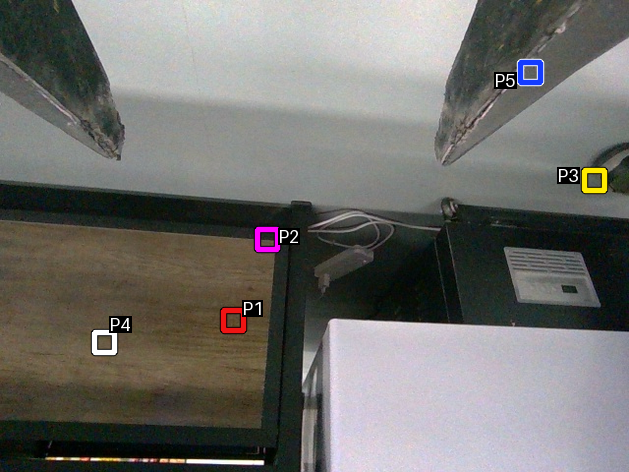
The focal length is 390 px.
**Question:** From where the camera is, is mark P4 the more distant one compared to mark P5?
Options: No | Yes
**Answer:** Yes

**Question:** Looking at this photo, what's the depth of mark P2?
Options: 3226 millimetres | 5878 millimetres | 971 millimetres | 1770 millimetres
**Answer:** 971 millimetres

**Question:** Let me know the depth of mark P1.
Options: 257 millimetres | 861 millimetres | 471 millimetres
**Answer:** 861 millimetres

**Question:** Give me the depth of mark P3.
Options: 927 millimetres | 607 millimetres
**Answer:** 927 millimetres

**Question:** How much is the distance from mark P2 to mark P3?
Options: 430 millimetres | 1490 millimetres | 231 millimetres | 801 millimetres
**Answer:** 801 millimetres

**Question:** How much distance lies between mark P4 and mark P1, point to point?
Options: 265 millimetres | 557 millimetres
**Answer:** 265 millimetres

